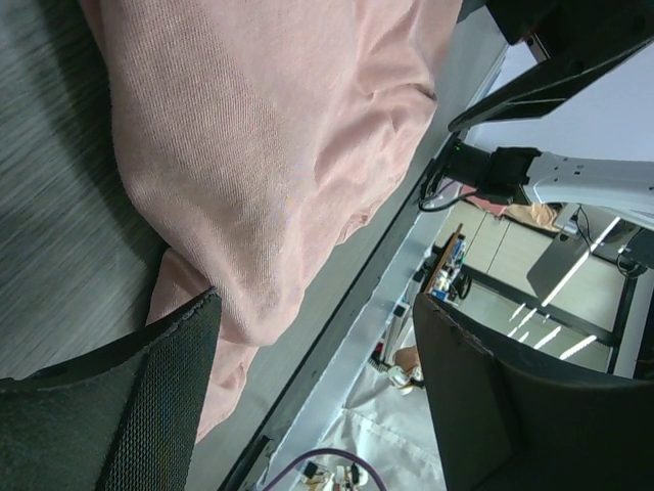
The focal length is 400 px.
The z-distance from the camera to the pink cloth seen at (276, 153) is 13.7 centimeters.
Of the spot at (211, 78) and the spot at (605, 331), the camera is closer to the spot at (211, 78).
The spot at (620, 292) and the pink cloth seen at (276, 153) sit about 510.0 centimeters from each other.
